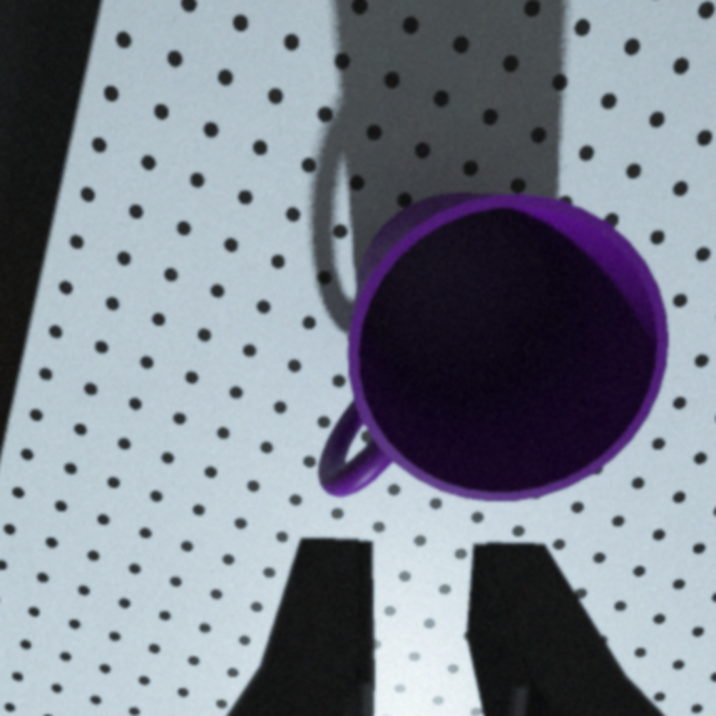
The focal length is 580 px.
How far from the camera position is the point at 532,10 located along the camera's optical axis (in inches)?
8.65

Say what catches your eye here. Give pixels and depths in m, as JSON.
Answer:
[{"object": "mug", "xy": [497, 348], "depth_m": 0.254}]

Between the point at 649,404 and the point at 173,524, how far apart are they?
0.223 metres

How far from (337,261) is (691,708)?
29.4 centimetres

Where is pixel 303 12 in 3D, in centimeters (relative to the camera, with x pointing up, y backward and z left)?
(13.5, -22.1, 2.1)

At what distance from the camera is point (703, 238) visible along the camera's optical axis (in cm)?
24.3

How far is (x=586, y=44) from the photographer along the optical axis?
0.731ft

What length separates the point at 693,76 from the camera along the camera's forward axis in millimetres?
225

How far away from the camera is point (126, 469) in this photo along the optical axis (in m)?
0.279

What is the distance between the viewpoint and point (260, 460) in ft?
0.905

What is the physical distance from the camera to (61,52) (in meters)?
0.992

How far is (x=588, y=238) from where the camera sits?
16.5cm

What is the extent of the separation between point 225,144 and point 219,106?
1.5cm

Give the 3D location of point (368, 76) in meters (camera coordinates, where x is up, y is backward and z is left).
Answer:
(0.113, -0.228, -0.004)
